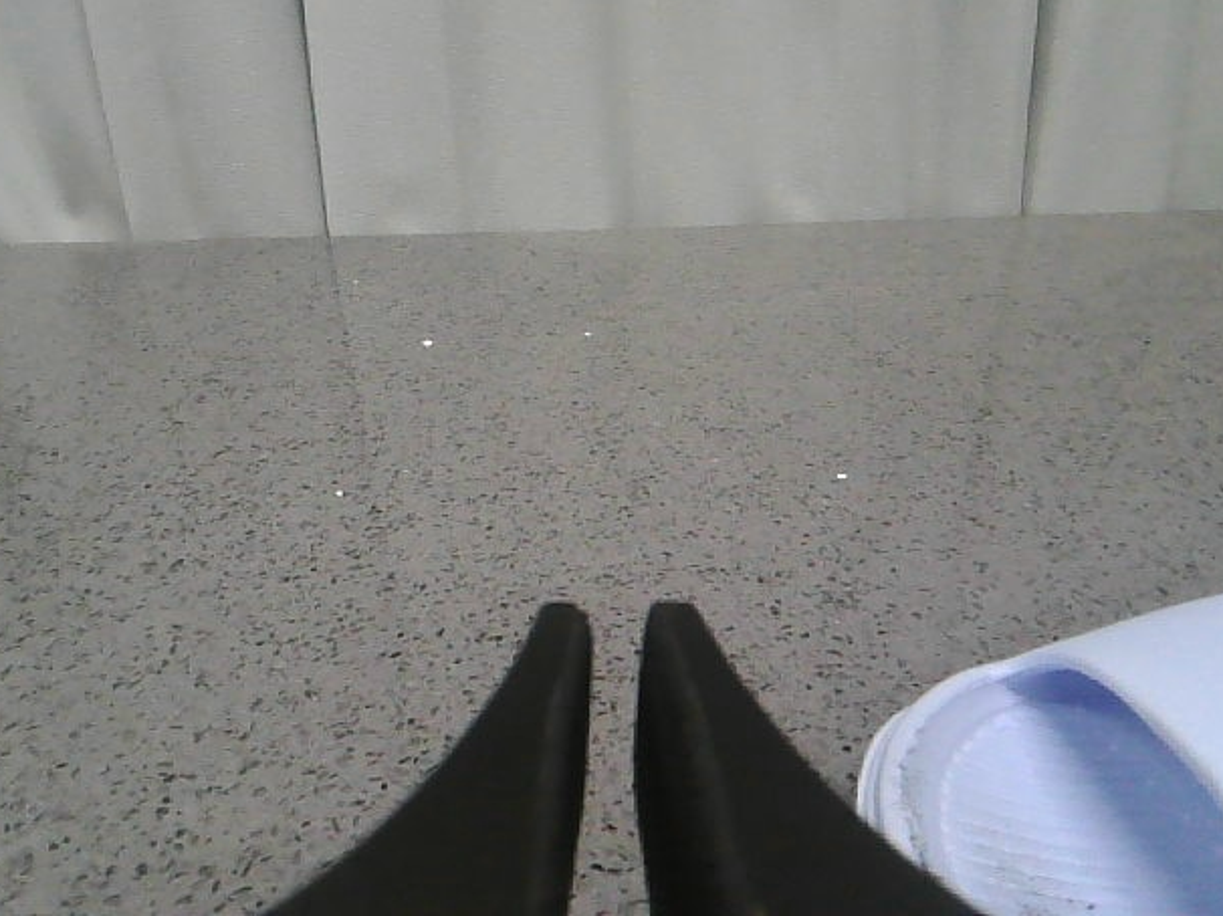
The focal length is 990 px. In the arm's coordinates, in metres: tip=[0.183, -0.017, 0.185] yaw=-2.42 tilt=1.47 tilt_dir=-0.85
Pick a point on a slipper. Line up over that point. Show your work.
Slipper: pixel (1102, 775)
Spot straight below the gripper: below the picture
Offset right in the picture ~ 0.090 m
Offset up in the picture ~ 0.046 m
Picture right, in the arm's axes = (cos(yaw), sin(yaw)) = (cos(-2.42), sin(-2.42)) = (-0.751, -0.661)
Picture up, in the arm's axes = (-sin(yaw), cos(yaw)) = (0.661, -0.751)
Move = offset right * picture right + offset up * picture up = 0.090 * (-0.751, -0.661) + 0.046 * (0.661, -0.751) = (-0.037, -0.094) m
Goal = tip + move = (0.183, -0.017) + (-0.037, -0.094) = (0.146, -0.111) m
Distance to move = sqrt((-0.037)**2 + (-0.094)**2) = 0.101 m
Lined up before moving (within 0.02 m)? 0.101 >= 0.02, so no
